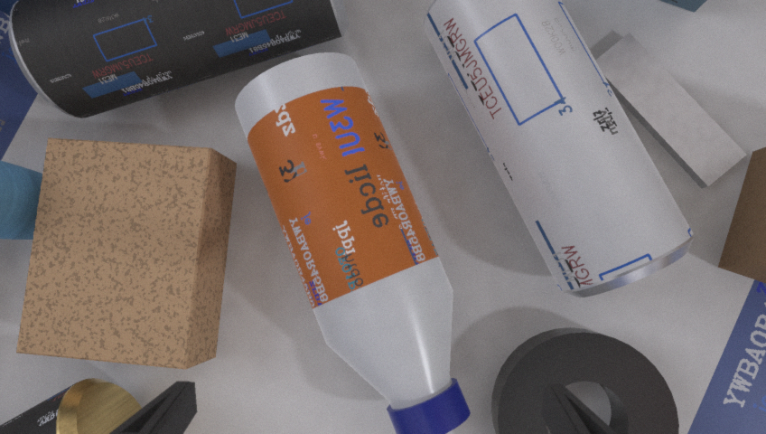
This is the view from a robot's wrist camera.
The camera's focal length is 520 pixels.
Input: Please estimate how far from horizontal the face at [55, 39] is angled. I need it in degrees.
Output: 17
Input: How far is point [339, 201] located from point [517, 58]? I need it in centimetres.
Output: 8
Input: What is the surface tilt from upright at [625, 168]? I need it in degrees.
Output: 74
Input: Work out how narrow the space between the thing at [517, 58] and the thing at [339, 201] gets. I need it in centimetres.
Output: 3
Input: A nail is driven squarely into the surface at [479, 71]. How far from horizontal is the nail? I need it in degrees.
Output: 42
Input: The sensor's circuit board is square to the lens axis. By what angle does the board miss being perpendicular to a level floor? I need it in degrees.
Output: 83
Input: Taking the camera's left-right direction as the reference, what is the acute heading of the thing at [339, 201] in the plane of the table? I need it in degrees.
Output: 67
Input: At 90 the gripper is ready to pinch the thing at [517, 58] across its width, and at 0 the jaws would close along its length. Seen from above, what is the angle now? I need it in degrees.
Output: 64
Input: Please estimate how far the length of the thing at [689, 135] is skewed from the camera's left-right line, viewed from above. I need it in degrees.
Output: 51
